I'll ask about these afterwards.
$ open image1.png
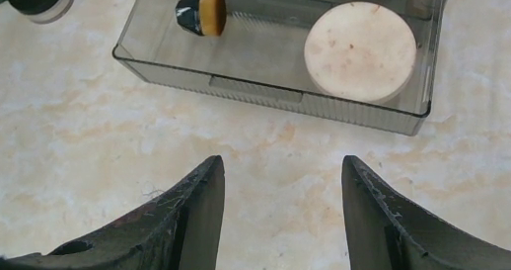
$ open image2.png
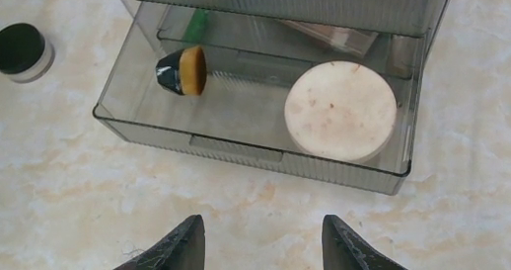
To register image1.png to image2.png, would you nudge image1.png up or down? Down
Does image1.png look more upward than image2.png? No
